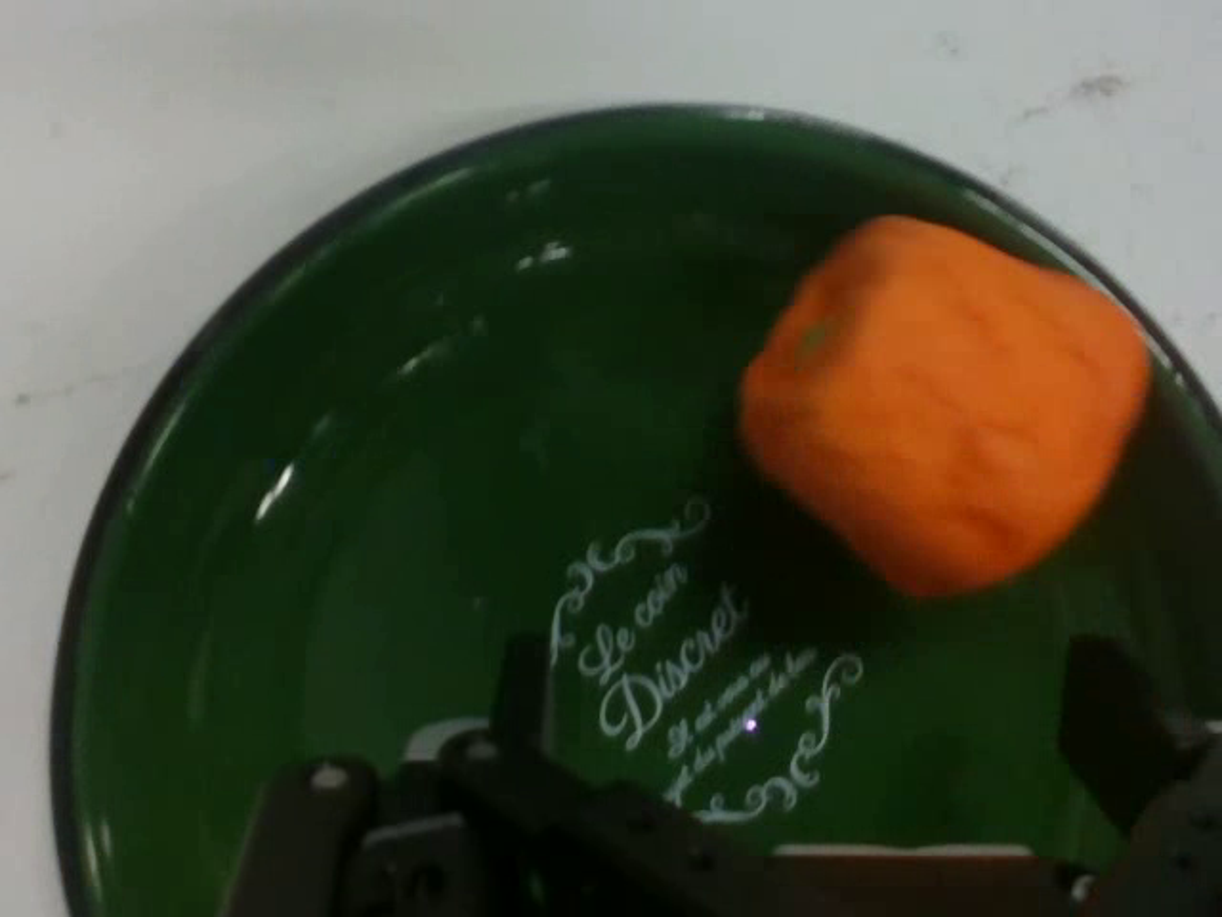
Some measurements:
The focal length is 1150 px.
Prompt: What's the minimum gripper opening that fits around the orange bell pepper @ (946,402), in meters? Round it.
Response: roughly 0.06 m

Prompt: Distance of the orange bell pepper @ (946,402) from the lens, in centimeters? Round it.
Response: roughly 18 cm

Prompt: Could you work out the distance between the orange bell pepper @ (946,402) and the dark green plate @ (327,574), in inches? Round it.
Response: roughly 5 in

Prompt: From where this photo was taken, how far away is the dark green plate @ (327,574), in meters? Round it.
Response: roughly 0.23 m

